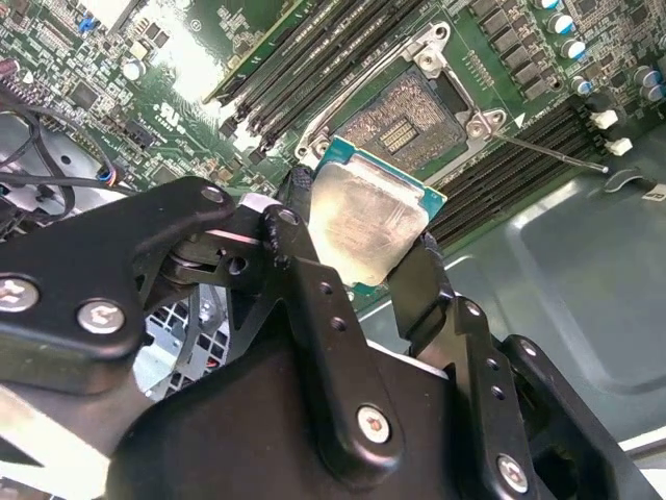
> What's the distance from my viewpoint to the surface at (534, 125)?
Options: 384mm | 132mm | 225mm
225mm
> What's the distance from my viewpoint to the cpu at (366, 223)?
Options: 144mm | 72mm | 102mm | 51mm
144mm
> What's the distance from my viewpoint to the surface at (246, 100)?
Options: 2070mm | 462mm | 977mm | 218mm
218mm
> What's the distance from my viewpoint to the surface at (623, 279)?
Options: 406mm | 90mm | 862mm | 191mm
191mm
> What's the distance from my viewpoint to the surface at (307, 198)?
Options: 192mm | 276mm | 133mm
133mm
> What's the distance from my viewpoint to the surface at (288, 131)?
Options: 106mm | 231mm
231mm
